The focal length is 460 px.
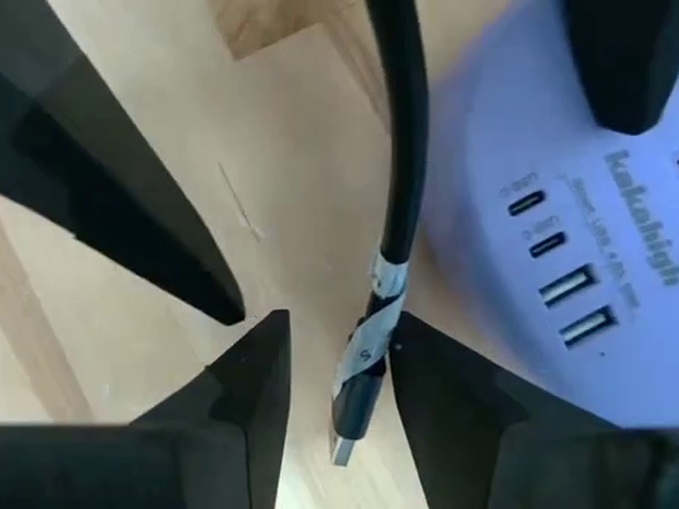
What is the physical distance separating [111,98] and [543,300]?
9.6 centimetres

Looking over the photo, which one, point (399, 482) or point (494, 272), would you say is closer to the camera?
point (494, 272)

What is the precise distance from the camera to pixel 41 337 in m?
0.118

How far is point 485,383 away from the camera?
0.071 metres

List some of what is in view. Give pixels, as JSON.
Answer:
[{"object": "black USB cable", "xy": [399, 212]}]

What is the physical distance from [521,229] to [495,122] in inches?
0.97

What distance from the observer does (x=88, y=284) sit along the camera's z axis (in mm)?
119

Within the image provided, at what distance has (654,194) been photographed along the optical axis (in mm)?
108

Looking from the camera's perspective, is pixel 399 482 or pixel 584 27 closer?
pixel 584 27

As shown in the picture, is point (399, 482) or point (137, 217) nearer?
point (137, 217)

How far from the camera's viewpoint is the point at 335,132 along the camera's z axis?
0.409 ft

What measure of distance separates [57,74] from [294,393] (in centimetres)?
9.8

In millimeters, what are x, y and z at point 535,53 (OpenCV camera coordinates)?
(43, -44, 104)

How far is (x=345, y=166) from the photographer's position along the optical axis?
0.412 ft

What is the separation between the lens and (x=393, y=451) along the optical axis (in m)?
0.132

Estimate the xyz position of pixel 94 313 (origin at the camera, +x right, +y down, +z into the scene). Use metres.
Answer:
(-0.068, 0.016, 0.120)

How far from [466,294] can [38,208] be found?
0.319 feet

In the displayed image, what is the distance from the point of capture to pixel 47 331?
118mm
